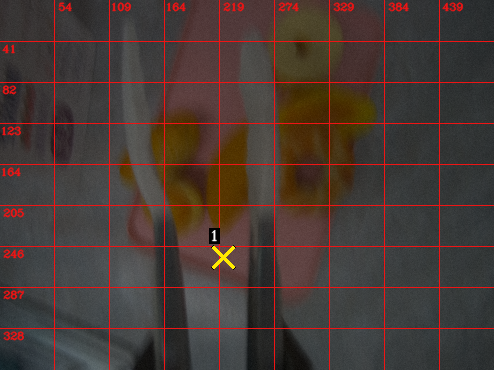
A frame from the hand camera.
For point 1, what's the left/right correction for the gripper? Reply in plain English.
About 0.7 centimeters to the right, I think.
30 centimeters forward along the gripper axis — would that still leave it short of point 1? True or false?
false
